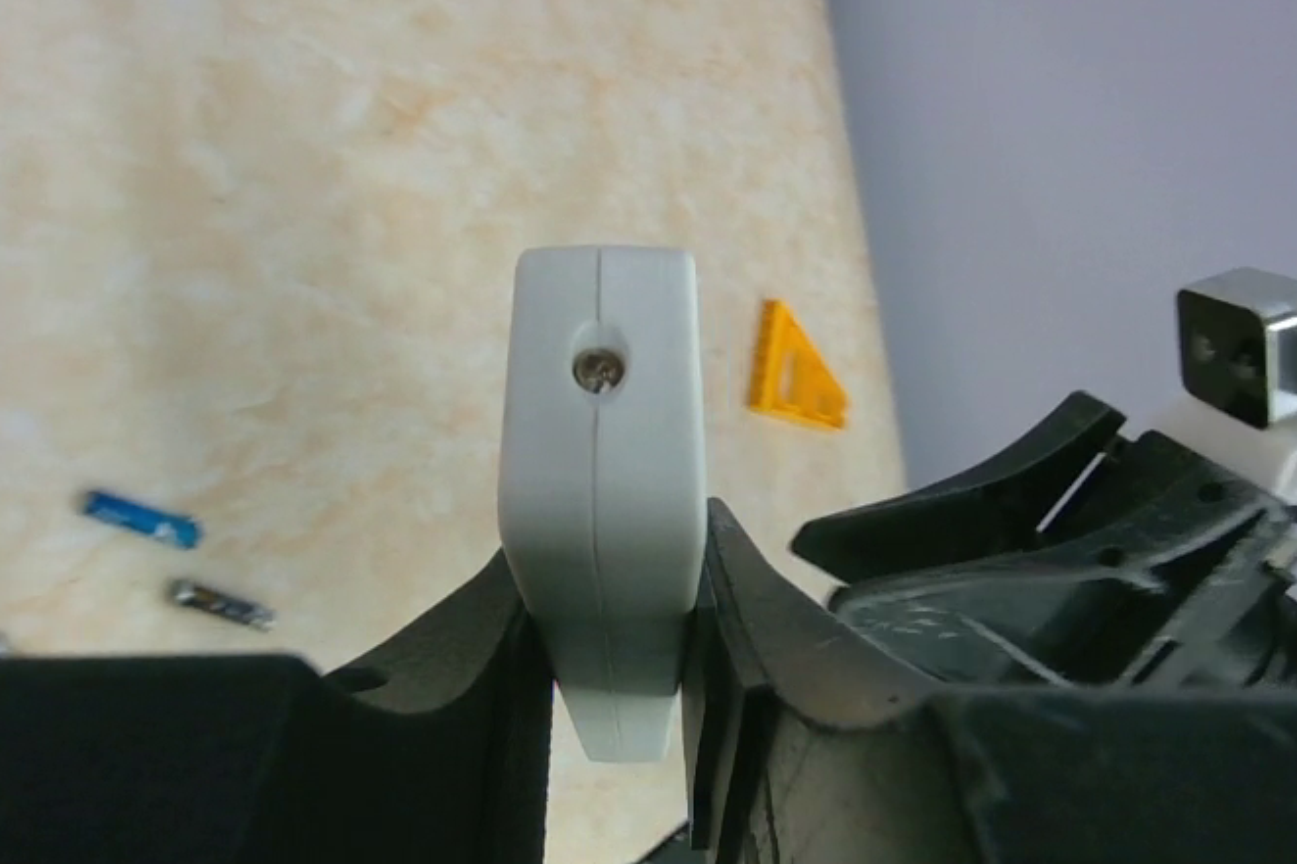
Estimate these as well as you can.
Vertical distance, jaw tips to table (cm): 26.6
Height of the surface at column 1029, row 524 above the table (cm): 27.2
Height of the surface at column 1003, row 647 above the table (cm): 27.7
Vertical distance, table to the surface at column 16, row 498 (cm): 0.0
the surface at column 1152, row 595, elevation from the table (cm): 31.3
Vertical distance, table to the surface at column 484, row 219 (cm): 0.0
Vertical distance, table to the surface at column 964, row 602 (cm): 27.1
